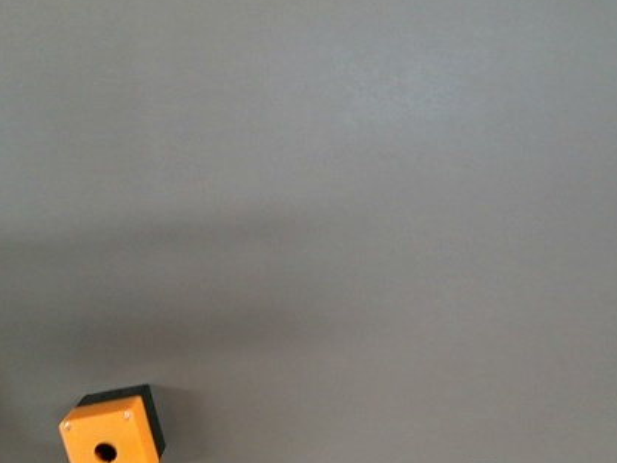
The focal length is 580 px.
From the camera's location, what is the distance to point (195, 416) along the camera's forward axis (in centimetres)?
60.6

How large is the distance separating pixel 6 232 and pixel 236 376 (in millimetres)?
268

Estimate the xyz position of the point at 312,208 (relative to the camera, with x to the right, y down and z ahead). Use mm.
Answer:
(4, -22, 571)

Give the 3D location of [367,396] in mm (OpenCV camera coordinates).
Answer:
(63, 177, 602)

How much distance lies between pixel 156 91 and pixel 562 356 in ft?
1.62

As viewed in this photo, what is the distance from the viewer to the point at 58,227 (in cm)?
57.5

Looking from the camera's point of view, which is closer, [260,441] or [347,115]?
[347,115]

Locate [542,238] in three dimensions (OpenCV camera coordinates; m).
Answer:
(0.238, 0.007, 0.574)

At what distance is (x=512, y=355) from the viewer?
1.948 ft

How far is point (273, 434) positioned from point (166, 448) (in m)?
0.12

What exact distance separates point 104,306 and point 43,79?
22.4 centimetres

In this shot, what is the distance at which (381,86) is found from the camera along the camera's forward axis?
0.55 m

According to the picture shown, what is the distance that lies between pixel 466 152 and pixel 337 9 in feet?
0.59

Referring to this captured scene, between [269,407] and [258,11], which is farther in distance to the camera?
[269,407]

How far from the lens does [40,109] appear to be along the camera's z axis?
0.56 m

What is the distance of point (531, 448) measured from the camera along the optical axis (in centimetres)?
61.0

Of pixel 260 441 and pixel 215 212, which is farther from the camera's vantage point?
pixel 260 441

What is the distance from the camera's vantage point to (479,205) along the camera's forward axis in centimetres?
57.0

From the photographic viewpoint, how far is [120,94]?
555 millimetres

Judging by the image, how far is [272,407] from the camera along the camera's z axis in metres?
0.60

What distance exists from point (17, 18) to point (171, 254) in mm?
255
